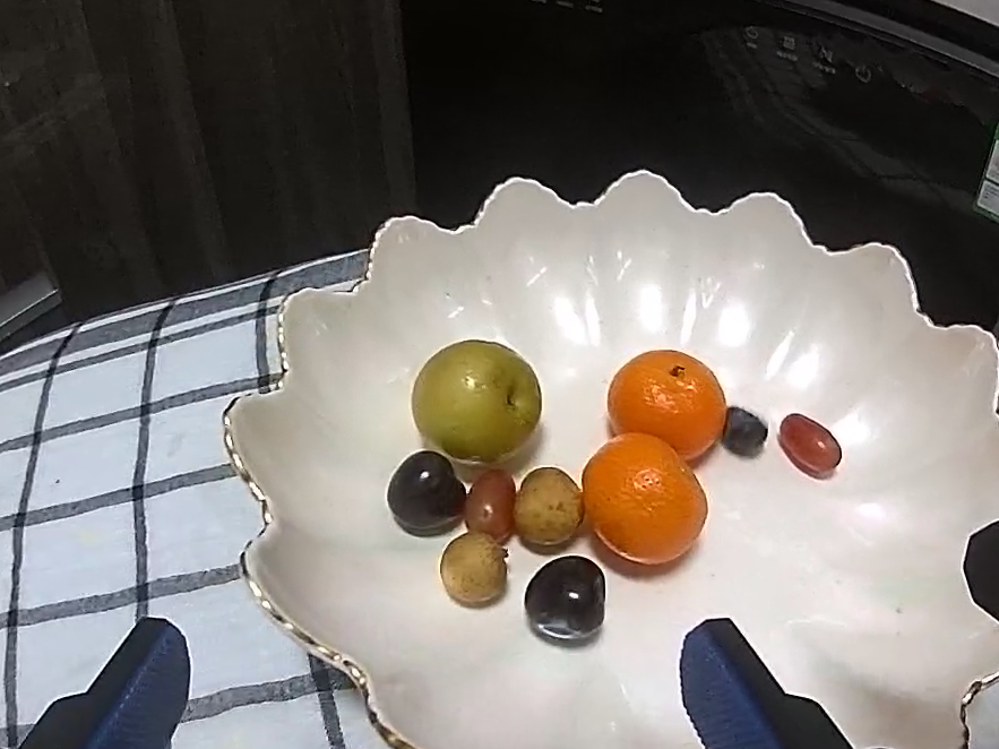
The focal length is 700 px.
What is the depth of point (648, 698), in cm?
20.2
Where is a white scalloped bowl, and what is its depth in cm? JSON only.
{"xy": [873, 574], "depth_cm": 21.5}
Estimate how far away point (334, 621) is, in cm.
18.9
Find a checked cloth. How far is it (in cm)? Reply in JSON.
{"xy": [13, 527], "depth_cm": 27.4}
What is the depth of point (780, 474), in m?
0.26
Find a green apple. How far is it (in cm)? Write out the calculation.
Pixel: (475, 398)
Edge pixels: (410, 393), (541, 413)
Size in the image = √((541 − 410)² + (413 − 393)²) = 133 px
Real size ≈ 4.9 cm
Distance from the camera = focal length × real size / size in the image = 700 × 4.9 / 133 = 25.8 cm
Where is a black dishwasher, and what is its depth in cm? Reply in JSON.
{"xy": [726, 120], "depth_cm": 44.7}
